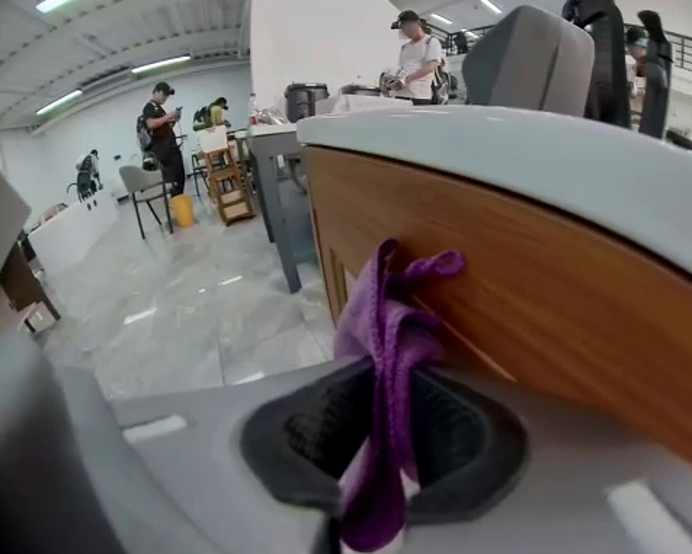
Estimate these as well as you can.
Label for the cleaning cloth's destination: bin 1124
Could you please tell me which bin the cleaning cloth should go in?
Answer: Bin 1124
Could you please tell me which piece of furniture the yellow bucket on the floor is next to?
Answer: A grey chair
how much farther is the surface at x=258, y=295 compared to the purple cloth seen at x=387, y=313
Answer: about 112.0 centimeters
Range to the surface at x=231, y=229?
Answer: about 199.9 centimeters
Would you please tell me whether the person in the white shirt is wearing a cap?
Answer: Yes, they are.
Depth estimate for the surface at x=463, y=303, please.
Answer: about 10.7 centimeters
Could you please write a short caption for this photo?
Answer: A gripper holds a purple cloth beside a wooden cabinet in a bright room with people in the background.
